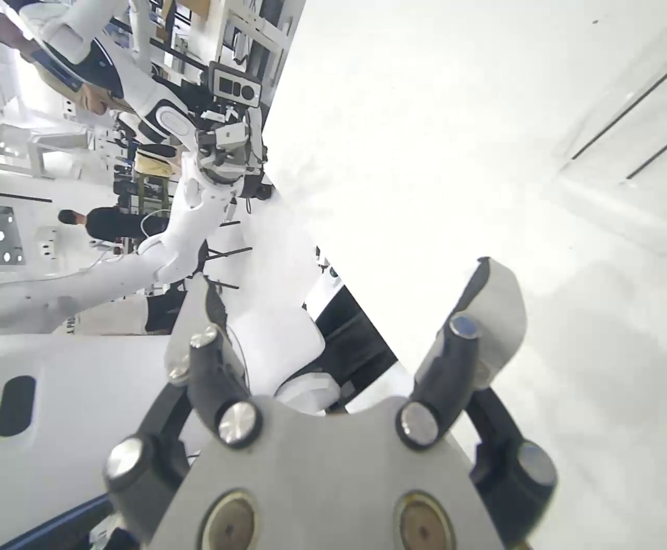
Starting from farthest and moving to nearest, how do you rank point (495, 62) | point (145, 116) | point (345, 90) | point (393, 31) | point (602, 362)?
point (145, 116)
point (345, 90)
point (393, 31)
point (495, 62)
point (602, 362)

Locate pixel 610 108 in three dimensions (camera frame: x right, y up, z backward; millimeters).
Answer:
(215, 122, -185)

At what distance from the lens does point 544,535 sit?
197 mm

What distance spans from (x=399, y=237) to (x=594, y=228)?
6.97 inches

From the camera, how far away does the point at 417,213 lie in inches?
11.82

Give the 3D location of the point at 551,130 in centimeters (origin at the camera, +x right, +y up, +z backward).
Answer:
(19.1, 11.8, -21.0)

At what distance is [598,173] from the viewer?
18.9cm

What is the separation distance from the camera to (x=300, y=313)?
0.587 meters

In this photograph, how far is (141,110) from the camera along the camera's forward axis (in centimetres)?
137.8

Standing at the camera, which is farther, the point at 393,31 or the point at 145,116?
the point at 145,116

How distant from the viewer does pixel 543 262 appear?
21.0 cm

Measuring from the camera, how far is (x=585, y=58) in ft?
0.640

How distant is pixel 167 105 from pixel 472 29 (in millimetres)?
1810

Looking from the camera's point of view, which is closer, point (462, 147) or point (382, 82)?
point (462, 147)

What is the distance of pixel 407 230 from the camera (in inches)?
12.21

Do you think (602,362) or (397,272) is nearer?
(602,362)

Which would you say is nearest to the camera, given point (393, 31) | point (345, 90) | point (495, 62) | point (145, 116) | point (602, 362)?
point (602, 362)

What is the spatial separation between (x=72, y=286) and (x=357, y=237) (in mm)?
568

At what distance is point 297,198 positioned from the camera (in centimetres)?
49.9

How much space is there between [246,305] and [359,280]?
225.8 cm

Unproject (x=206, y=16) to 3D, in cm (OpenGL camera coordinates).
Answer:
(-71.9, 133.6, -125.6)

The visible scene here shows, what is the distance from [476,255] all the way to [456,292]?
1.76 inches

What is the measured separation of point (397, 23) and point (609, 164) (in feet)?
1.072
